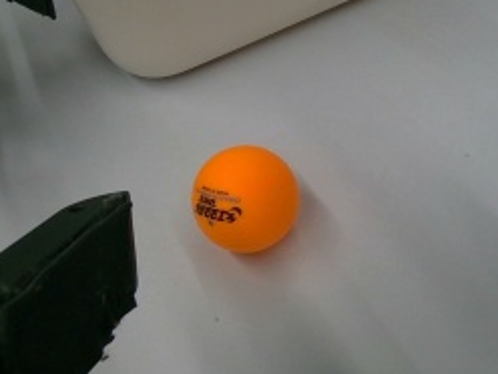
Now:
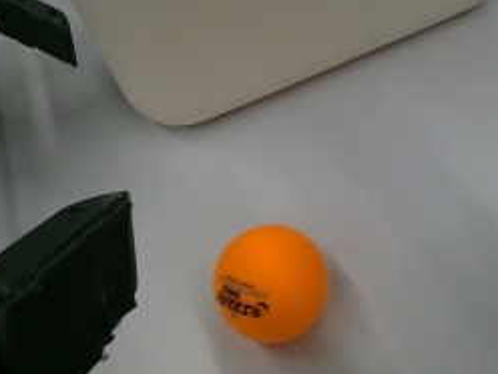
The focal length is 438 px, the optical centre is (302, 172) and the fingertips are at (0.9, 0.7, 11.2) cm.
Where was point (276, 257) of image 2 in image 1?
[249, 170]
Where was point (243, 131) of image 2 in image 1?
[219, 81]
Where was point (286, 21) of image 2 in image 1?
out of view
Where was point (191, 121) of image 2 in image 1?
[168, 73]
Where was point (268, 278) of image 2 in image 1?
[241, 186]
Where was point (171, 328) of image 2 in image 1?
[155, 251]
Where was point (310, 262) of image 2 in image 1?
[281, 176]
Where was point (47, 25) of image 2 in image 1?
out of view
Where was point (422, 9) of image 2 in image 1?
out of view
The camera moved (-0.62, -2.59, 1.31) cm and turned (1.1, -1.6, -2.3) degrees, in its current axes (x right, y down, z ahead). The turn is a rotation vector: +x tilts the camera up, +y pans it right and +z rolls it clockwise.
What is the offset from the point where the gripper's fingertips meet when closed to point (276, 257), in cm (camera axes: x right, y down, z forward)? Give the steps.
Match in image 1: (249, 170)
Lens distortion: small
Without the rotation = (249, 170) rotated by (-1.1, 1.6, 2.3) degrees = (261, 177)
Disparity in y = 177 - 257 = -80 px
Pixels from centre = 177 - 172 = 5 px
Depth = (focal length * move down - pixels from centre * move ahead) / disparity = (438 * (-2.59) - 5 * 1.31) / (-80) = (-1134.42 - 6.55) / (-80) = -1140.97 / (-80) = 14.3 cm
Right of the camera = (x - centre x) * depth / focal length = (276 - 302) * 14.3 / 438 = -0.8 cm
Down from the camera = (y - centre y) * depth / focal length = (257 - 172) * 14.3 / 438 = 2.8 cm
From the fingertips = (right, down, depth) - fingertips = (-0.8, 2.8, 14.3) - (0.9, 0.7, 11.2) = (-1.7, 2.1, 3.1) cm
Would closing now pinch that exact spot? no
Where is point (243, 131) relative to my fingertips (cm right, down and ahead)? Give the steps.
Match in image 1: (219, 81)
Lens distortion: small
Without the rotation = (219, 81) rotated by (-1.1, 1.6, 2.3) degrees = (235, 87)
Disparity in y = 87 - 131 = -44 px
Pixels from centre = 87 - 172 = -85 px
Depth = (focal length * move down - pixels from centre * move ahead) / disparity = (438 * (-2.59) - (-85) * 1.31) / (-44) = (-1134.42 - (-111.35)) / (-44) = -1023.07 / (-44) = 23.3 cm
Right of the camera = (x - centre x) * depth / focal length = (243 - 302) * 23.3 / 438 = -3.1 cm
Down from the camera = (y - centre y) * depth / focal length = (131 - 172) * 23.3 / 438 = -2.2 cm
From the fingertips = (right, down, depth) - fingertips = (-3.1, -2.2, 23.3) - (0.9, 0.7, 11.2) = (-4.0, -2.9, 12.1) cm
Would closing now pinch that exact spot? no
